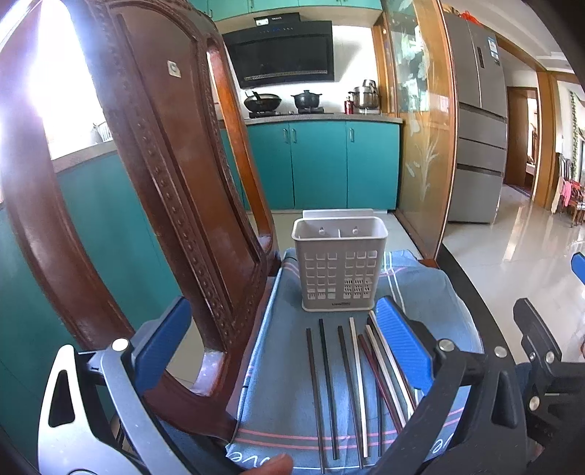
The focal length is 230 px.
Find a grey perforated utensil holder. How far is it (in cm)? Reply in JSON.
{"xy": [340, 270], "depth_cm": 34.9}
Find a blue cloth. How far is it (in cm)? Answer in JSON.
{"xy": [285, 395], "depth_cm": 24.8}
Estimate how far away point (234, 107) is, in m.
0.353
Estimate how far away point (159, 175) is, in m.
0.172
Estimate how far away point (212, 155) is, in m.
0.278
